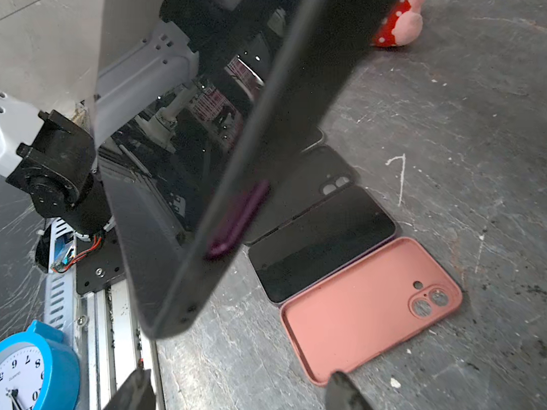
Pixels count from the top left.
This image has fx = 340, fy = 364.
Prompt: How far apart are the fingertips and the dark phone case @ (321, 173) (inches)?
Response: 13.3

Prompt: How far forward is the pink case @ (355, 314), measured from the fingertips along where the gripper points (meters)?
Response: 0.171

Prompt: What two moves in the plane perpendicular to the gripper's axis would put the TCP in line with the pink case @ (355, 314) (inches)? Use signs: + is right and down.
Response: 4.0, 5.7

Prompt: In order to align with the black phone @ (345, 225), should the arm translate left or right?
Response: right

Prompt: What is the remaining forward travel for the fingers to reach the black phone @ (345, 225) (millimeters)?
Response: 246

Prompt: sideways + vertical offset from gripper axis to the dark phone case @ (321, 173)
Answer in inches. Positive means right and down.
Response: 3.7, 3.0

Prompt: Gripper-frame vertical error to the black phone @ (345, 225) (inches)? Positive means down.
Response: 4.1

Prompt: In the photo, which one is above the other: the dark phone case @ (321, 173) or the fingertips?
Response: the dark phone case @ (321, 173)

